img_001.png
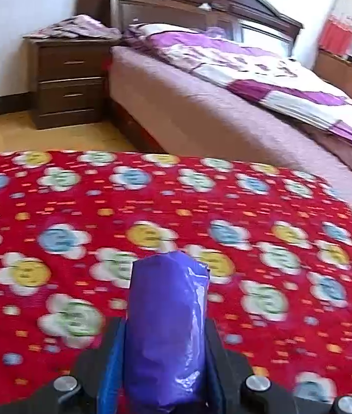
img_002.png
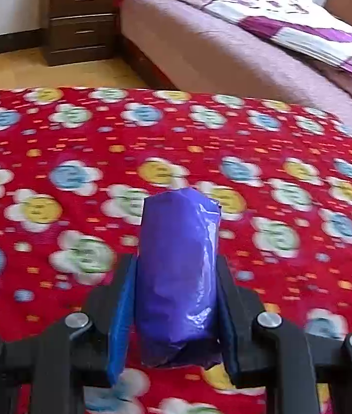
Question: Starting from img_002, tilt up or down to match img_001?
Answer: up

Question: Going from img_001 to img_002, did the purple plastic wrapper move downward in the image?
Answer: no

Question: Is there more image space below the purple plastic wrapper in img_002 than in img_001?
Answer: yes

